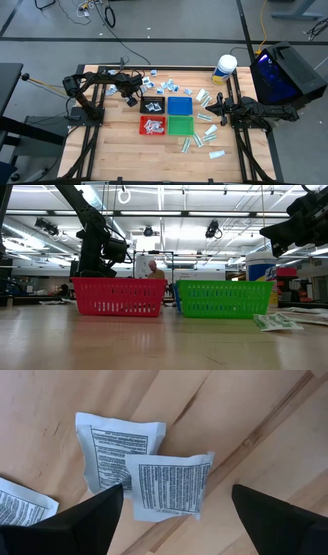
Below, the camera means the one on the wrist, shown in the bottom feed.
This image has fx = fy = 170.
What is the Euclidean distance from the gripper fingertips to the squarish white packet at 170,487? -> About 1.5 cm from the squarish white packet at 170,487.
